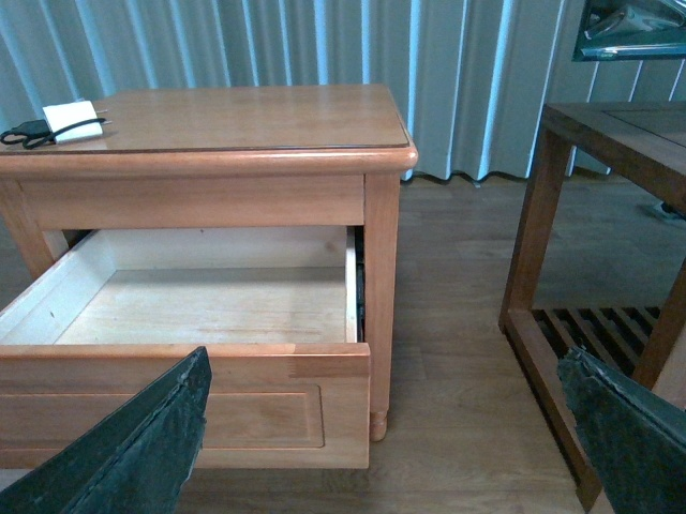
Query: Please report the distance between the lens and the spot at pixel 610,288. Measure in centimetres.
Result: 103.1 cm
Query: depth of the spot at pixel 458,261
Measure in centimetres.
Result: 114.7 cm
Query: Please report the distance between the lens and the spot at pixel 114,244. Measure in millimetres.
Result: 586 mm
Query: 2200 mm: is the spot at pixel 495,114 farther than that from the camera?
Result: no
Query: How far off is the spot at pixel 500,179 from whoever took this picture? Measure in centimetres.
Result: 162.7 cm
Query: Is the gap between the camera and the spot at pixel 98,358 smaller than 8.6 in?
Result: no
